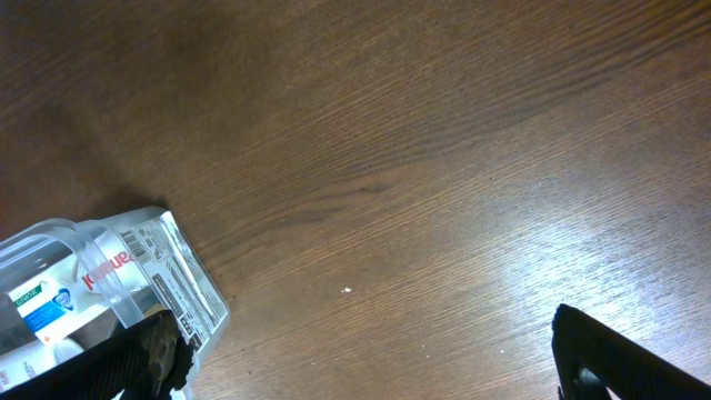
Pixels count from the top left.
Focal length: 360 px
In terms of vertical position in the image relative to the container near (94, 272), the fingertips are further down.
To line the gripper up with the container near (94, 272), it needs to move 13.5 centimeters to the left.
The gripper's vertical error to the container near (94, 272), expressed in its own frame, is 4.2 centimeters down.
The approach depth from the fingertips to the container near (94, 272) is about 8.2 centimeters.
